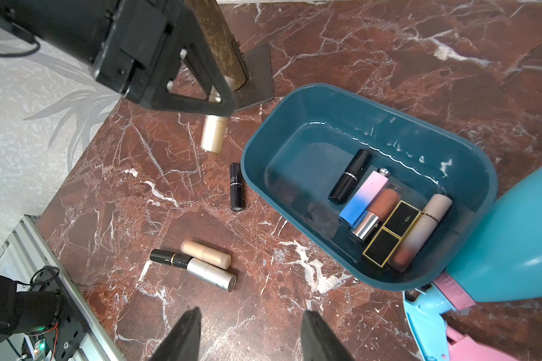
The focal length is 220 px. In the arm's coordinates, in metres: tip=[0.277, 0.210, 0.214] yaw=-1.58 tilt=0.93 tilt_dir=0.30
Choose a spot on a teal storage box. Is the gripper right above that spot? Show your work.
Teal storage box: pixel (299, 143)
Where the gripper would land: (313, 304)
Gap right in the image ≈ 0.001 m
Gap up in the image ≈ 0.217 m
Image right, in the arm's axes = (cos(yaw), sin(yaw)) = (cos(-1.58), sin(-1.58)) = (-0.009, -1.000)
Image up, in the arm's axes = (-sin(yaw), cos(yaw)) = (1.000, -0.009)
Move = gap right * image right + gap up * image up = 0.001 * (-0.009, -1.000) + 0.217 * (1.000, -0.009) = (0.217, -0.003) m
Target = tip + move = (0.277, 0.210) + (0.217, -0.003) = (0.494, 0.207) m
Length of the move = sqrt(0.217^2 + (-0.003)^2) = 0.217 m
Lined up (within 0.02 m)? 0.217 >= 0.02, so no
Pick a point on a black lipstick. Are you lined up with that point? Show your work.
Black lipstick: pixel (236, 186)
Where the gripper would land: (313, 304)
Gap right in the image ≈ -0.100 m
Gap up in the image ≈ 0.158 m
Image right, in the arm's axes = (cos(yaw), sin(yaw)) = (cos(-1.58), sin(-1.58)) = (-0.009, -1.000)
Image up, in the arm's axes = (-sin(yaw), cos(yaw)) = (1.000, -0.009)
Move = gap right * image right + gap up * image up = -0.100 * (-0.009, -1.000) + 0.158 * (1.000, -0.009) = (0.159, 0.099) m
Target = tip + move = (0.277, 0.210) + (0.159, 0.099) = (0.436, 0.309) m
Length of the move = sqrt(0.159^2 + 0.099^2) = 0.187 m
Lined up (within 0.02 m)? 0.187 >= 0.02, so no
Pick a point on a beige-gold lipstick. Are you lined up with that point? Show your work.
Beige-gold lipstick: pixel (212, 133)
Where the gripper would land: (313, 304)
Gap right in the image ≈ -0.057 m
Gap up in the image ≈ 0.140 m
Image right, in the arm's axes = (cos(yaw), sin(yaw)) = (cos(-1.58), sin(-1.58)) = (-0.009, -1.000)
Image up, in the arm's axes = (-sin(yaw), cos(yaw)) = (1.000, -0.009)
Move = gap right * image right + gap up * image up = -0.057 * (-0.009, -1.000) + 0.140 * (1.000, -0.009) = (0.141, 0.056) m
Target = tip + move = (0.277, 0.210) + (0.141, 0.056) = (0.418, 0.266) m
Length of the move = sqrt(0.141^2 + 0.056^2) = 0.152 m
Lined up (within 0.02 m)? 0.152 >= 0.02, so no
